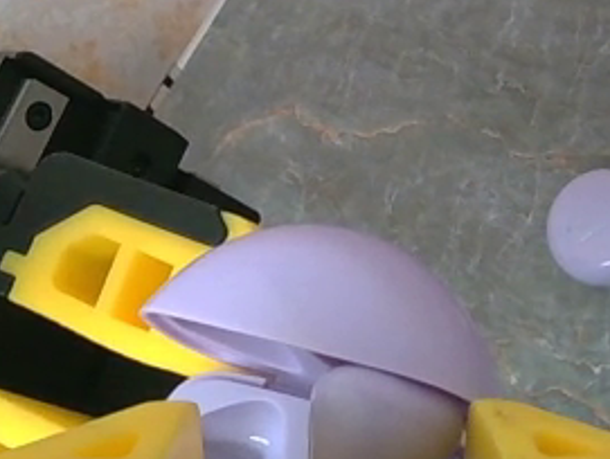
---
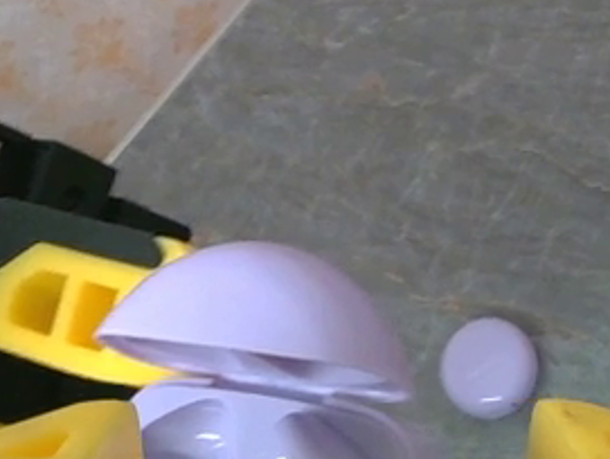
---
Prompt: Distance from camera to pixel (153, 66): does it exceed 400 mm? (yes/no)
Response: yes

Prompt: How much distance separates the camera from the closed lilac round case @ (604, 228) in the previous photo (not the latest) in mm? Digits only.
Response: 360

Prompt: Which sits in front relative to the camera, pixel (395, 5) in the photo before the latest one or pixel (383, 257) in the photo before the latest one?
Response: pixel (383, 257) in the photo before the latest one

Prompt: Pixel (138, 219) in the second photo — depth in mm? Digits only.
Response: 204

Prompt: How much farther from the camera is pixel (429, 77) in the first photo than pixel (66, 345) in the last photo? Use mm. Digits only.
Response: 325

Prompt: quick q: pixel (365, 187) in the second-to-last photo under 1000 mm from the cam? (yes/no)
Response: yes

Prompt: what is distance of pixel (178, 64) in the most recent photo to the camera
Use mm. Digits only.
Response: 806

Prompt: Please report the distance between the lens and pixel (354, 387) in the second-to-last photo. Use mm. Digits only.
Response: 99

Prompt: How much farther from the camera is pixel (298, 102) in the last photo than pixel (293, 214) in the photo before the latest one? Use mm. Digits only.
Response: 99

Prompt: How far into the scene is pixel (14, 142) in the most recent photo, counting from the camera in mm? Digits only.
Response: 196

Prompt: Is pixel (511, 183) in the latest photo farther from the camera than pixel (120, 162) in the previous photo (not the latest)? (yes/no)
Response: yes

